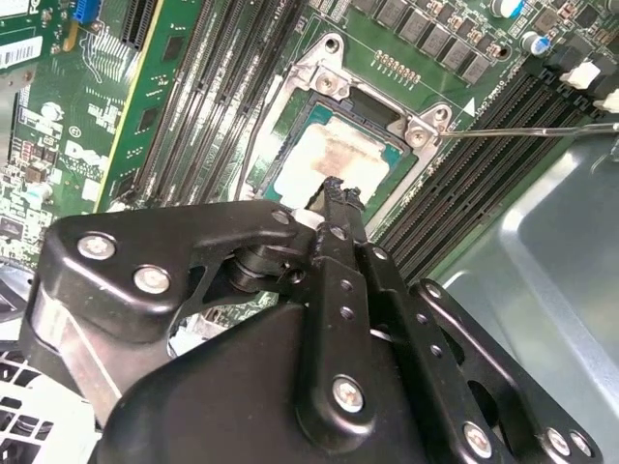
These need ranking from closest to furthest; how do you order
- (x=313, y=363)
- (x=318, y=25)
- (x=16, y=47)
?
(x=313, y=363), (x=16, y=47), (x=318, y=25)

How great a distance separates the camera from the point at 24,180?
18.6 cm

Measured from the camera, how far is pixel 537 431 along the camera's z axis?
0.082m

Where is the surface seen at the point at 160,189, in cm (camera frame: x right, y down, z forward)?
(-7.1, -1.9, 18.5)

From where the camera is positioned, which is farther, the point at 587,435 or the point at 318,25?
the point at 318,25

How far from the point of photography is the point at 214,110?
16.4cm

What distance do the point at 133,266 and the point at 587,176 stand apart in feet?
0.614

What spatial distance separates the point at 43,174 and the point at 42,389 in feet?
0.470

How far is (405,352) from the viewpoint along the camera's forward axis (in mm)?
85

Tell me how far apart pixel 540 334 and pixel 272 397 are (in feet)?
0.451

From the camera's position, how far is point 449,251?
20.9 centimetres

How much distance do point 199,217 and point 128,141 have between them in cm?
7.4

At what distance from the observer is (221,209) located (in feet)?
0.336

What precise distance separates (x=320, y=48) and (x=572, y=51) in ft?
0.301

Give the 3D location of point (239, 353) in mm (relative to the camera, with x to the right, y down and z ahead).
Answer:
(-12, 22, 67)

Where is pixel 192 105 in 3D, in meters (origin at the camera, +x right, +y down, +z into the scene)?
(-0.049, -0.053, 0.162)

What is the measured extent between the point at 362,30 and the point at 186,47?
0.224 ft

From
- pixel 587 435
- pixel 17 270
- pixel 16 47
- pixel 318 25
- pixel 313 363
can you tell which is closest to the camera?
pixel 313 363

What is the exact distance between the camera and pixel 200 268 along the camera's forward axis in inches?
3.76

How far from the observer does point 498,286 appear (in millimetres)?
184

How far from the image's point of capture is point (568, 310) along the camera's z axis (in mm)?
150

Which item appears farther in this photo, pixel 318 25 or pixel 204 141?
pixel 204 141
